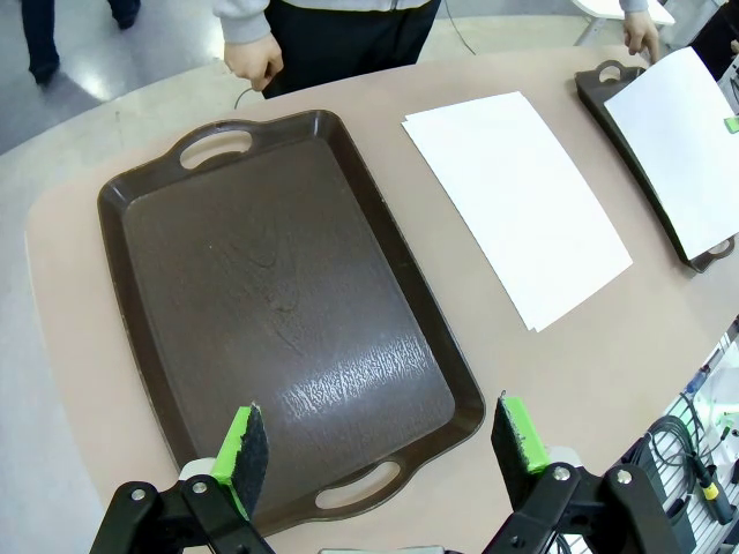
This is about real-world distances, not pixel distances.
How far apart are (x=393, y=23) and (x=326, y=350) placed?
52.9 cm

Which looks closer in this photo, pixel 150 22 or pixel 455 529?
pixel 455 529

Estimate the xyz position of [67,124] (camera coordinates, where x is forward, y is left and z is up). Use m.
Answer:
(1.323, 1.251, 0.655)

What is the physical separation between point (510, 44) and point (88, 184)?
229.4cm

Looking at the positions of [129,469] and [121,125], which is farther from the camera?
[121,125]

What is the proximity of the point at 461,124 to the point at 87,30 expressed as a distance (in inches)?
81.30

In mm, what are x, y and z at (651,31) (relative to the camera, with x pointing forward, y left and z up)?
(573, -554, 490)

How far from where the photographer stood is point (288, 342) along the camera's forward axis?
0.392 meters

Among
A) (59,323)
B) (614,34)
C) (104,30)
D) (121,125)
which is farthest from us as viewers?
(614,34)

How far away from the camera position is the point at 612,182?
1.806 ft

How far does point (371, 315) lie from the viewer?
41.4cm

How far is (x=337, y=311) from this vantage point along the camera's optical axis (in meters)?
0.410

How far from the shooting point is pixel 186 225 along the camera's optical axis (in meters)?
0.406

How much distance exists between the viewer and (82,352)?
0.352 meters

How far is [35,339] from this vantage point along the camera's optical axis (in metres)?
1.092

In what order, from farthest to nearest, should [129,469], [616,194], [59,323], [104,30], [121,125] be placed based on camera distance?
1. [104,30]
2. [121,125]
3. [616,194]
4. [59,323]
5. [129,469]

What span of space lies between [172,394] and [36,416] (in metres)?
1.187

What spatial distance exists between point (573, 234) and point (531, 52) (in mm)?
355

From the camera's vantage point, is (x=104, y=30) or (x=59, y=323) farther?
(x=104, y=30)

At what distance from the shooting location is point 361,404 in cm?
38.7

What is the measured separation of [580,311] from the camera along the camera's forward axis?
0.470 meters

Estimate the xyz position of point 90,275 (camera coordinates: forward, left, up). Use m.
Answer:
(0.376, 0.296, 0.007)

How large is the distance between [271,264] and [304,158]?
132 millimetres
